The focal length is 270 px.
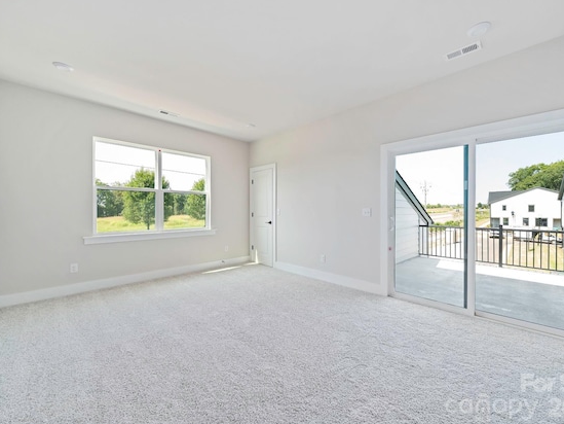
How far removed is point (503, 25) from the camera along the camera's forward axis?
2129mm

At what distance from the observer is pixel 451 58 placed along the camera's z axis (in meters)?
2.61

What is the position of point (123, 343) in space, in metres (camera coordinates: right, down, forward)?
(-1.41, 1.18, 2.46)

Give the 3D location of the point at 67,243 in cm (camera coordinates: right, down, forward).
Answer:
(-296, 44, 388)

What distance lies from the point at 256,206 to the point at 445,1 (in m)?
4.62

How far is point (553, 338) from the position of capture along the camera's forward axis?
2283mm

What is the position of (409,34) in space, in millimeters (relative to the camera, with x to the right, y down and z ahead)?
(1126, -1556, 2285)

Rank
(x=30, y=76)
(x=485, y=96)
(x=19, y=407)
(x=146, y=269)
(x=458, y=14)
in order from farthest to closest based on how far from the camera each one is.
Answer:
(x=146, y=269) > (x=30, y=76) > (x=485, y=96) > (x=458, y=14) > (x=19, y=407)

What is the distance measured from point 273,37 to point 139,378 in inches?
115

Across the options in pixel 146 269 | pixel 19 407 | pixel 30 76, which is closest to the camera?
pixel 19 407

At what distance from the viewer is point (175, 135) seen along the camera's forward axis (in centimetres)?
495

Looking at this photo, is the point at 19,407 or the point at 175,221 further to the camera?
the point at 175,221

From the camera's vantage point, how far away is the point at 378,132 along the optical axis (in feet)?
12.1

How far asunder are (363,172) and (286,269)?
7.90ft

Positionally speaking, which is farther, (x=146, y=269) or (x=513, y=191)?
(x=146, y=269)

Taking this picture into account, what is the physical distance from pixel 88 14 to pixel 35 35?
0.72m

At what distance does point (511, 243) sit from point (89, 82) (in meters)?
5.34

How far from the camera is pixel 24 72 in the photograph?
3.23m

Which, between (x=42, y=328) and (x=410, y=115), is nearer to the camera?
(x=42, y=328)

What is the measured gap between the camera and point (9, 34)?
2512 mm

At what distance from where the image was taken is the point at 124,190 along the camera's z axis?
4462 mm

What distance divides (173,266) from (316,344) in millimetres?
3424

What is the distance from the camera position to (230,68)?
2938mm
